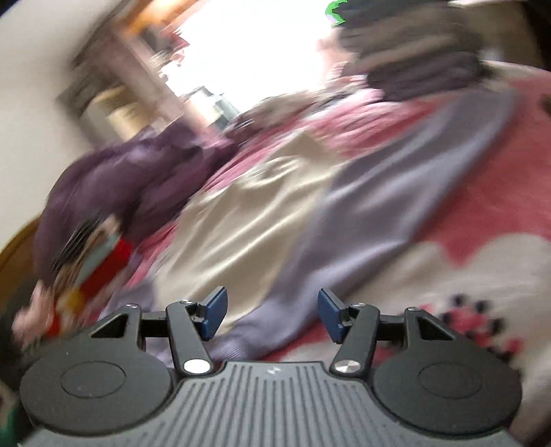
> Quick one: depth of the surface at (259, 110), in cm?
84.7 centimetres or so.
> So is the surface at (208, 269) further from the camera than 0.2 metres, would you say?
Yes.
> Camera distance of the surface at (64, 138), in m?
That's 1.537 metres.
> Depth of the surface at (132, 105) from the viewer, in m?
1.952 metres.
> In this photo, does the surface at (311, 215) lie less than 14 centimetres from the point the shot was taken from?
No.
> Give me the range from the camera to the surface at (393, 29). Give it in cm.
Estimated at 29.0 centimetres.
